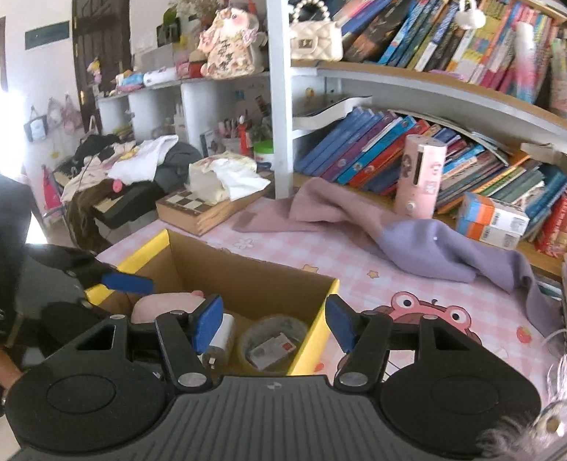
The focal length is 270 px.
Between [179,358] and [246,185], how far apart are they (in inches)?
18.16

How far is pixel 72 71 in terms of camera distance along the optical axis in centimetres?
159.5

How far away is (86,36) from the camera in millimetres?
1342

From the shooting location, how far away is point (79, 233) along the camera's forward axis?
68.0 centimetres

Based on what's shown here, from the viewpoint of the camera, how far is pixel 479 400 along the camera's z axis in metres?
0.040

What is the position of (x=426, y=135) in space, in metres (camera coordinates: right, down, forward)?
(0.295, -0.195, 0.484)

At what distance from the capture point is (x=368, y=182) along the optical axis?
0.601 m

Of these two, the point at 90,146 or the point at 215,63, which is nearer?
the point at 215,63

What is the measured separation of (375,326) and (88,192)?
89.0 cm

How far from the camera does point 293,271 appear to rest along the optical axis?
0.284 meters

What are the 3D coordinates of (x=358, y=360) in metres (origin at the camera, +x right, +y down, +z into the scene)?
(0.020, 0.034, 0.064)

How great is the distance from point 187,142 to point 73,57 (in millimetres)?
2120

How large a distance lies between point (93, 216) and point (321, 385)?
0.863 meters

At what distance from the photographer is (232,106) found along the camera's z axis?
95.6 cm

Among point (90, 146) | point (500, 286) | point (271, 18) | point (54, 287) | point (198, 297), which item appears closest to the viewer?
point (54, 287)

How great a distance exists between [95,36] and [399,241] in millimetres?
2326

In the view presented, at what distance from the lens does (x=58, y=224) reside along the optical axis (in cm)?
198.3

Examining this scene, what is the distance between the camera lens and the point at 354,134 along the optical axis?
1.892 feet

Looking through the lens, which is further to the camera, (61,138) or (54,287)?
(61,138)

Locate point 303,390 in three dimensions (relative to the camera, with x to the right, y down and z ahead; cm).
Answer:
(0.5, 3.5, 5.2)

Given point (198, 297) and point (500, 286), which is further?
point (500, 286)

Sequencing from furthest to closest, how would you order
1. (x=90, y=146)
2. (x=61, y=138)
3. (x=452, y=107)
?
(x=61, y=138)
(x=90, y=146)
(x=452, y=107)

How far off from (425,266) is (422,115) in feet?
1.041
